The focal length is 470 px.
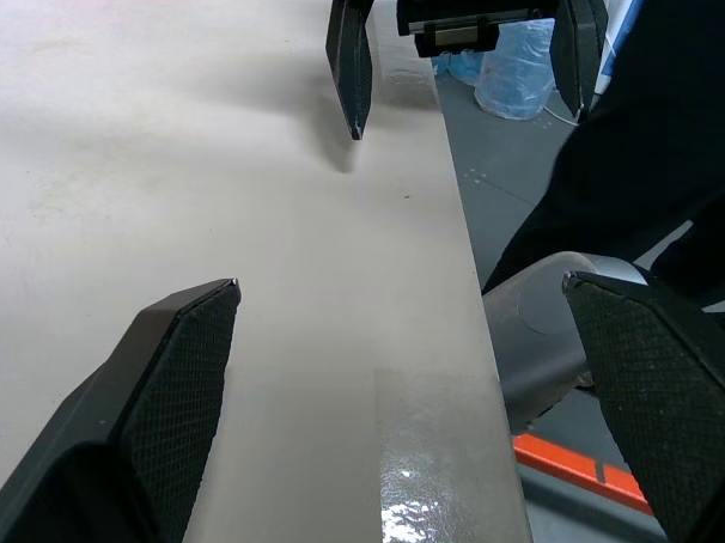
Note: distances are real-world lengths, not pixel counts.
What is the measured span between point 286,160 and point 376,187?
36 millimetres

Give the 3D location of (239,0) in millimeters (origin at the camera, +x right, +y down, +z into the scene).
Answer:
(-75, -167, 287)

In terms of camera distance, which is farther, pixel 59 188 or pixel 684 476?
pixel 59 188

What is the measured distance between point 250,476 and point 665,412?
3.03 inches

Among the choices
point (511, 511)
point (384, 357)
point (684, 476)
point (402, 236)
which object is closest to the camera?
point (684, 476)

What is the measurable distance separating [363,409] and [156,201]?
100mm

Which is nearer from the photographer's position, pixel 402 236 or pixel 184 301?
pixel 184 301

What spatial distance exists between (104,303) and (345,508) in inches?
3.28

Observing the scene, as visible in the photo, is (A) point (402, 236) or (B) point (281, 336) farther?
(A) point (402, 236)

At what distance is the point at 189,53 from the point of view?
9.15 inches

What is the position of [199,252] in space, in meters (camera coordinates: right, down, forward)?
(-0.049, -0.006, 0.142)

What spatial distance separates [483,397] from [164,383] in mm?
79

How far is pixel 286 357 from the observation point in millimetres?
119

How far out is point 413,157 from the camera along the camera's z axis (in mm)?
187

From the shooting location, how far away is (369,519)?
96 mm

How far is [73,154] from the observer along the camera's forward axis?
171 millimetres

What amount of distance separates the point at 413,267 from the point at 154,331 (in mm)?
89

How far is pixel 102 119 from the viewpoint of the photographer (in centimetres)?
18.8

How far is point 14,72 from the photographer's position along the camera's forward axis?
208 millimetres

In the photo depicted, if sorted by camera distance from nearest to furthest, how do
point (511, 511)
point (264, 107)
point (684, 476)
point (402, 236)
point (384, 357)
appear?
point (684, 476), point (511, 511), point (384, 357), point (402, 236), point (264, 107)

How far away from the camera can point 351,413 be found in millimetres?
111

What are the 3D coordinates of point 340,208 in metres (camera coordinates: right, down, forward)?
(-0.008, -0.022, 0.162)

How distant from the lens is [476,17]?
205 mm
